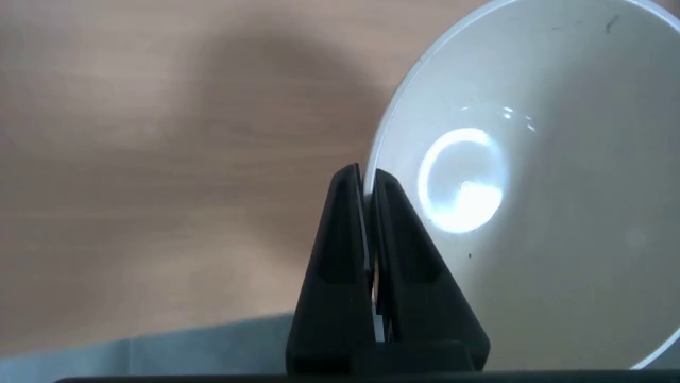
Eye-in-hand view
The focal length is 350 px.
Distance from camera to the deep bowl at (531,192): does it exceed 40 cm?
no
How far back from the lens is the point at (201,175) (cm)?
22.0 cm
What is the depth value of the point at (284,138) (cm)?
24.1 cm
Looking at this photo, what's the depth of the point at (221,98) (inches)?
9.2 in
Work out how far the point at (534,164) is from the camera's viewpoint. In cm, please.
19.1 cm
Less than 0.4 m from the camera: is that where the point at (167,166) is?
yes
